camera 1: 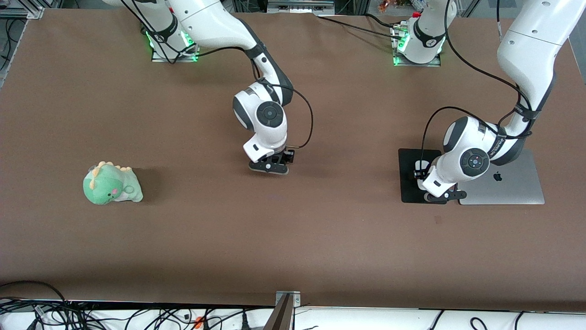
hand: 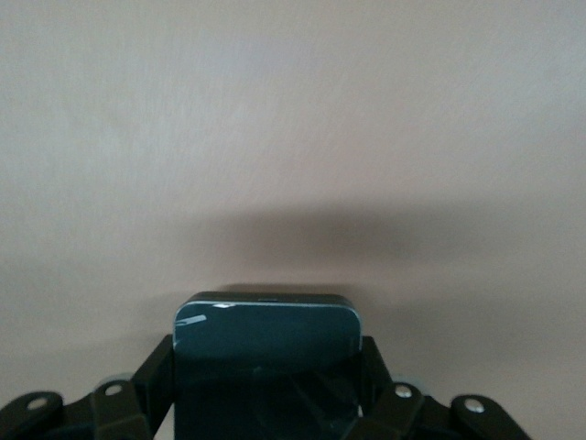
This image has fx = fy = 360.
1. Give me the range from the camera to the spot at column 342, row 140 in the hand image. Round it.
17 cm
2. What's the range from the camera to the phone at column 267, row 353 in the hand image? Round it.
13 cm
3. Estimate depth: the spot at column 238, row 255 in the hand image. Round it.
17 cm
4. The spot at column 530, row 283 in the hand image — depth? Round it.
18 cm
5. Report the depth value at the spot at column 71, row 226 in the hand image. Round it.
16 cm
